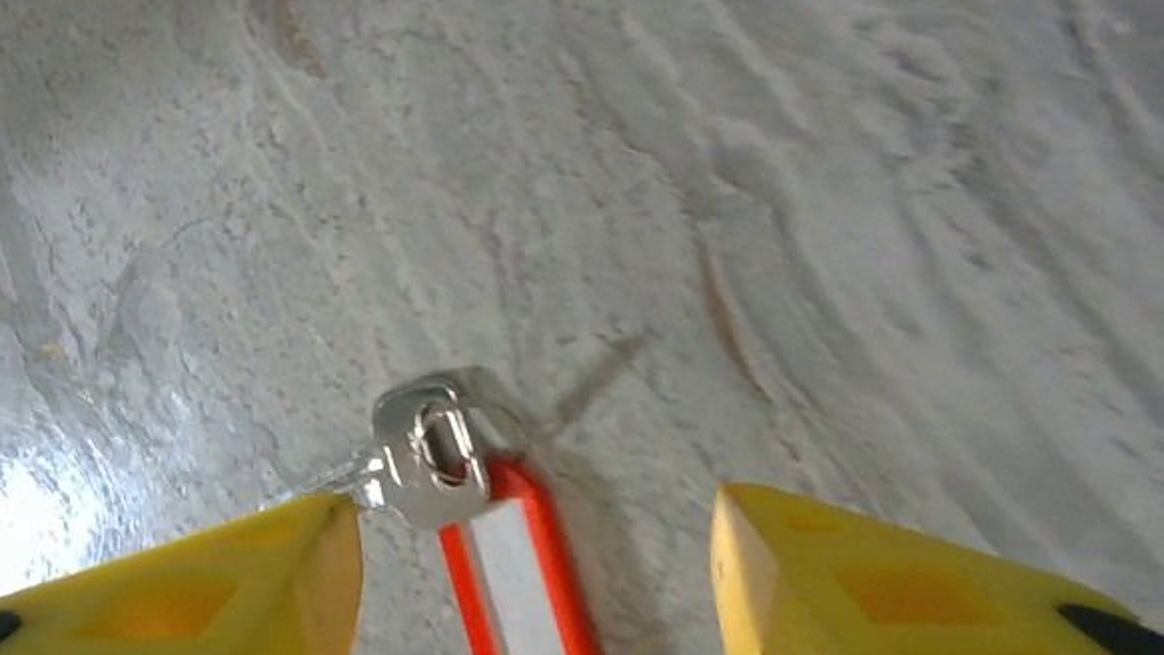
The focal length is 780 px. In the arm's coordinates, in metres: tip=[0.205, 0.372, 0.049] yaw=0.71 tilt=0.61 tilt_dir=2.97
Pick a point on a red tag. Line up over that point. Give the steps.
Red tag: at (522, 592)
Spot straight below the gripper: (618, 460)
Offset right in the picture ≈ -0.017 m
Offset up in the picture ≈ -0.025 m
Picture right, in the arm's axes = (cos(yaw), sin(yaw)) = (cos(0.71), sin(0.71)) = (0.758, 0.652)
Picture up, in the arm's axes = (-sin(yaw), cos(yaw)) = (-0.652, 0.758)
Move = offset right · picture right + offset up · picture up = -0.017 · (0.758, 0.652) + (-0.025) · (-0.652, 0.758) = (0.003, -0.030) m
Goal = tip + move = (0.205, 0.372) + (0.003, -0.030) = (0.208, 0.342) m
Distance to move = √(0.003² + (-0.030)²) = 0.030 m
Already lined up (within 0.02 m)? 0.030 ≥ 0.02, so no
